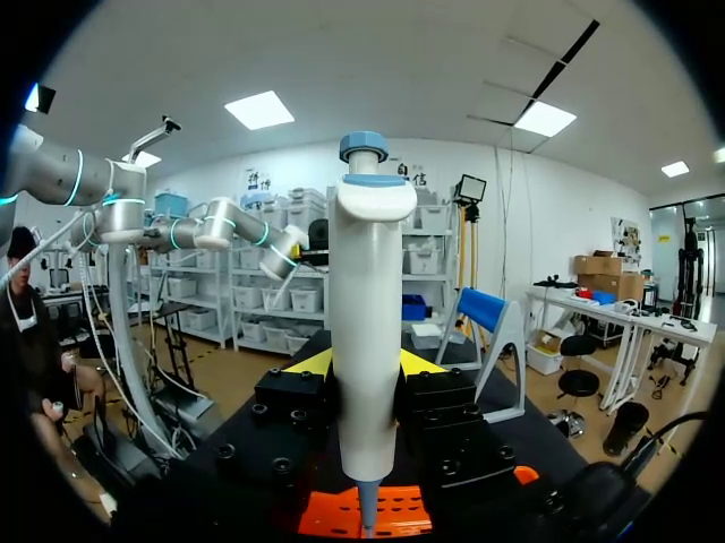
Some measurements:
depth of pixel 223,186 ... 2.94 meters.
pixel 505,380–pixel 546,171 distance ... 3.38 meters.
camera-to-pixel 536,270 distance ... 2.58 meters.
